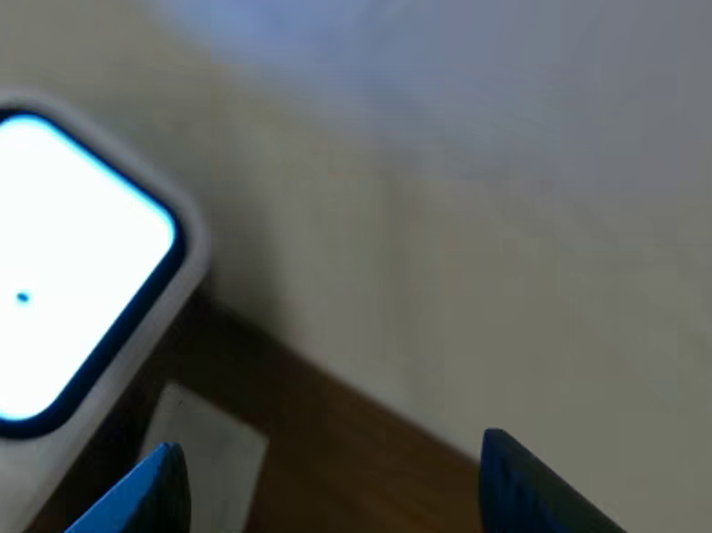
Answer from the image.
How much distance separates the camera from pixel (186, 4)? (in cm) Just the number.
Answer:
19.1
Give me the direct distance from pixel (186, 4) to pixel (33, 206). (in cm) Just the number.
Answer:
8.3
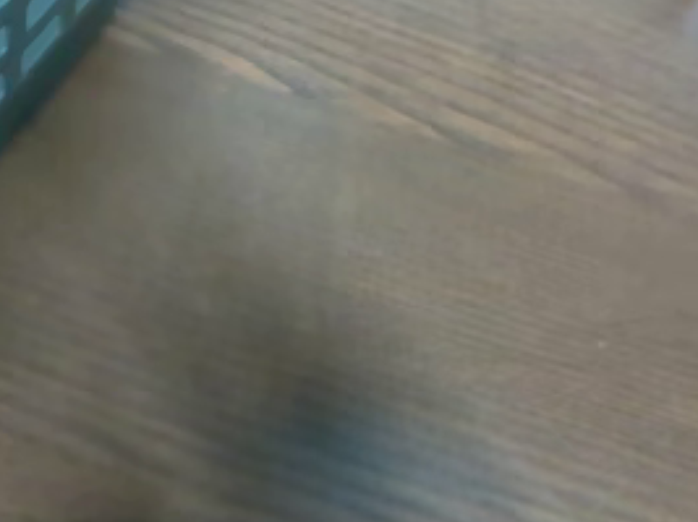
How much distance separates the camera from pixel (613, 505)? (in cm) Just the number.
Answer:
30.5
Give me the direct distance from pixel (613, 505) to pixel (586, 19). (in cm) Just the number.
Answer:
26.3
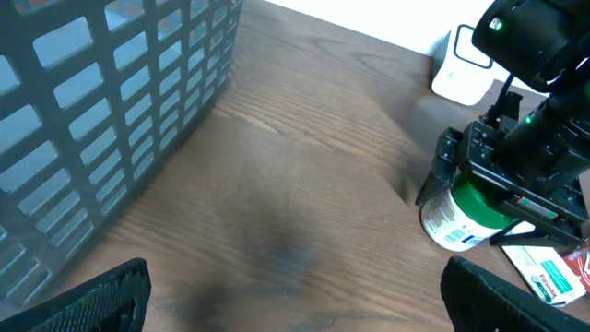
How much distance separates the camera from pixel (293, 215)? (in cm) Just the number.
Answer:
31.5
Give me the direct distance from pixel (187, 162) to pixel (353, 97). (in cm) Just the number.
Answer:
26.8
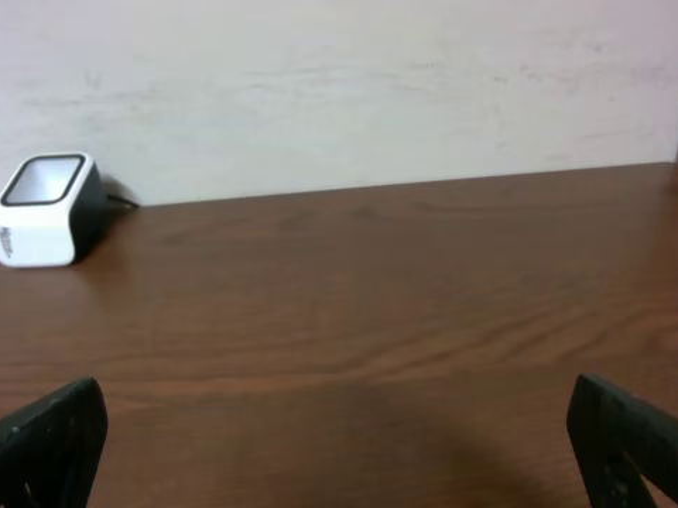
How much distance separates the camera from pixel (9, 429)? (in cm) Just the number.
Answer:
7.1
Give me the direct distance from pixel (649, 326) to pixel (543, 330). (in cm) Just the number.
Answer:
8.2
